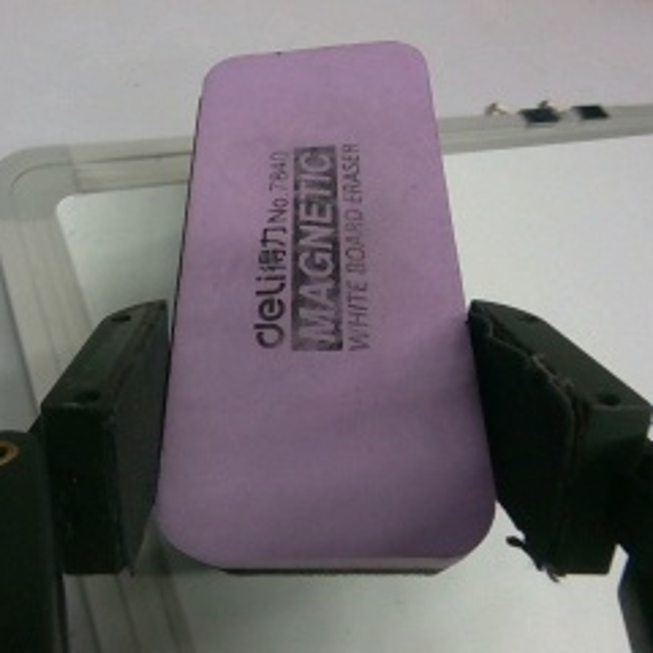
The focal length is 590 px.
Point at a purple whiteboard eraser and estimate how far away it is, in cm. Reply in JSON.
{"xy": [327, 477], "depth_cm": 8.0}
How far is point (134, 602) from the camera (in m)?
0.118
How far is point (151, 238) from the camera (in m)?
0.165
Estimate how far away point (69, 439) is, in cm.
6.6
